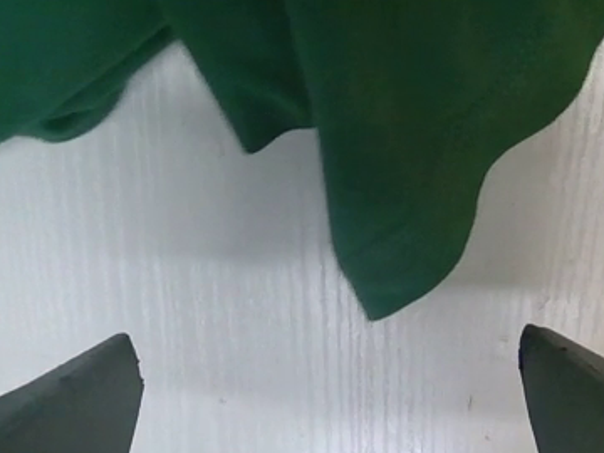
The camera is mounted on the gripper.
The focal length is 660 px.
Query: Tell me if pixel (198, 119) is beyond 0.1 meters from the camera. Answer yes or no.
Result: yes
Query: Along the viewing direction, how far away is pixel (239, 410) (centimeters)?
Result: approximately 21.5 centimeters
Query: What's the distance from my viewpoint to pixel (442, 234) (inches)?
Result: approximately 6.6 inches
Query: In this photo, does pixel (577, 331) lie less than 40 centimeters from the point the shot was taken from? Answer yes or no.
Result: yes
